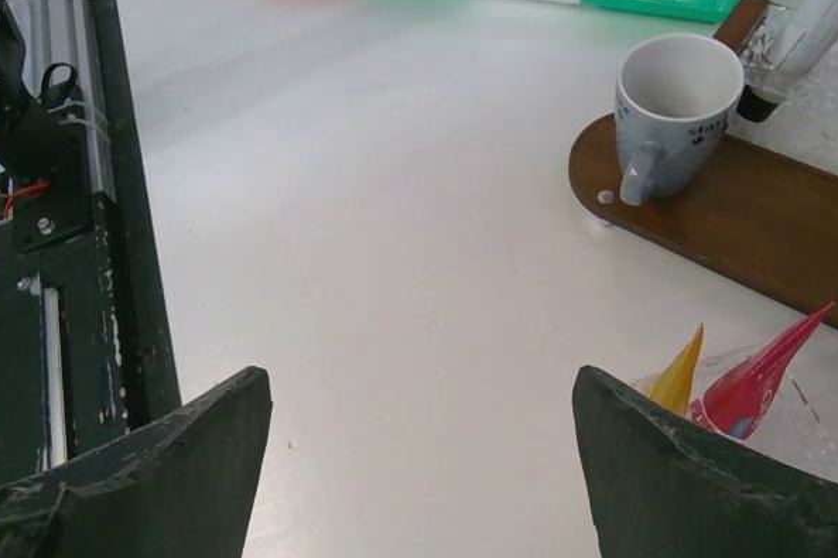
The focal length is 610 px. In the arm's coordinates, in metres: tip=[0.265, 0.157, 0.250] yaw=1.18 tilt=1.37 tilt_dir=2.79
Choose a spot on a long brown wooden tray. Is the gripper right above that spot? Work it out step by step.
Long brown wooden tray: at (813, 239)
Going straight down, the gripper lands at: (504, 521)
Gap right in the image ≈ 0.208 m
Gap up in the image ≈ 0.161 m
Image right, in the arm's axes = (cos(yaw), sin(yaw)) = (cos(1.18), sin(1.18)) = (0.381, 0.925)
Image up, in the arm's axes = (-sin(yaw), cos(yaw)) = (-0.925, 0.381)
Move = gap right × image right + gap up × image up = 0.208 × (0.381, 0.925) + 0.161 × (-0.925, 0.381) = (-0.070, 0.254) m
Goal = tip + move = (0.265, 0.157) + (-0.070, 0.254) = (0.195, 0.411) m
Length of the move = √((-0.070)² + 0.254²) = 0.263 m
Lined up (within 0.02 m)? 0.263 ≥ 0.02, so no
